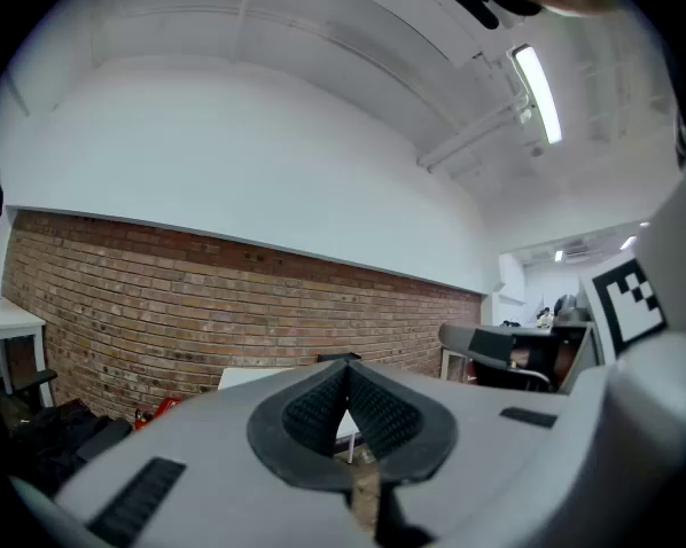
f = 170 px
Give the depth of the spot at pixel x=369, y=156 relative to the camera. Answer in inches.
53.7in
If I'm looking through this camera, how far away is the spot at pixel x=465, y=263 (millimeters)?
1961mm
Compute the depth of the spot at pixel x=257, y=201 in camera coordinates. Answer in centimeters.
85.5cm
